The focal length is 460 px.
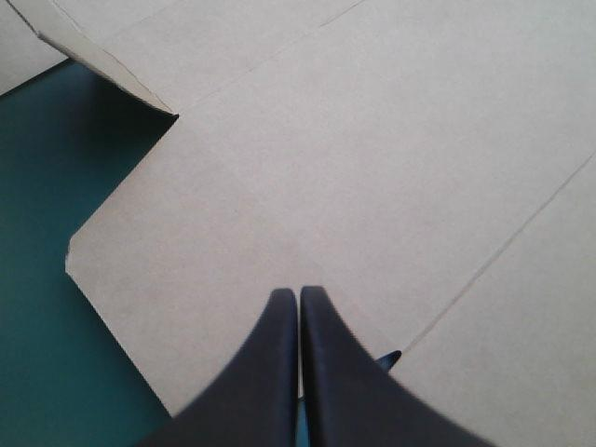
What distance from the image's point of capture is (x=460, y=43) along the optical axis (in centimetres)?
33.3

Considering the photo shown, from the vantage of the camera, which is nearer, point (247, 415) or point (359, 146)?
point (247, 415)

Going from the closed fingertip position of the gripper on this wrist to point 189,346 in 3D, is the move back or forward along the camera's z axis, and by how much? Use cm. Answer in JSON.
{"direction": "forward", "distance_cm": 11.2}

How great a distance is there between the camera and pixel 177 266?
0.249m

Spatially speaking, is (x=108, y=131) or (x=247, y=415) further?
(x=108, y=131)

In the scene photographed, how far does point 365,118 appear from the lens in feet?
0.983

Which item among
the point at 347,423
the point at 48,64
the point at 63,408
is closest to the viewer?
the point at 347,423

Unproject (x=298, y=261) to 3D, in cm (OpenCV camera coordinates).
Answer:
(0.2, 3.4, 25.4)

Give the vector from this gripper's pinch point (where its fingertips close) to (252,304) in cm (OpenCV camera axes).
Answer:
(-2.3, 2.4, 12.3)

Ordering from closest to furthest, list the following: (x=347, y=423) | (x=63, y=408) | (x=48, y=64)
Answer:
(x=347, y=423), (x=63, y=408), (x=48, y=64)

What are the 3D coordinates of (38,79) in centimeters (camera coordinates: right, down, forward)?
(-16.4, -7.8, 29.8)

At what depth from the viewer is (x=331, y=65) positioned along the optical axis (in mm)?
317

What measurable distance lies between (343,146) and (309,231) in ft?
0.203

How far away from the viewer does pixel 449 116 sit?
30.4 centimetres

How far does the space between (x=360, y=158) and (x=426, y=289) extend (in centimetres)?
8.7

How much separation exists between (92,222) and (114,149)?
1.89 inches

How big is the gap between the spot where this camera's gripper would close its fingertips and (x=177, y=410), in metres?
0.132

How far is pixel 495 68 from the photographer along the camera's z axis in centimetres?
32.4

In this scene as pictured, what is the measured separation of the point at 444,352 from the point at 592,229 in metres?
0.121

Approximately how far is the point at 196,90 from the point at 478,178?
0.614ft

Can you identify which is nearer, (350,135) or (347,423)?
(347,423)

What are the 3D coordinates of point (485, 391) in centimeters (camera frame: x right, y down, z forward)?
(9.5, 9.5, 23.1)

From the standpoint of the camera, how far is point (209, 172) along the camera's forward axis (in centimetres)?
27.6

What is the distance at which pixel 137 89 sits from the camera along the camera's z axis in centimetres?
27.4

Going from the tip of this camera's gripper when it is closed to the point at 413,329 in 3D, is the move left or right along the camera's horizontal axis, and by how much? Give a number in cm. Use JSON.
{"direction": "right", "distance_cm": 6.1}

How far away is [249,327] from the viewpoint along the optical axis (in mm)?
238

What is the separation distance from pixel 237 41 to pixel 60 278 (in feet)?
0.626
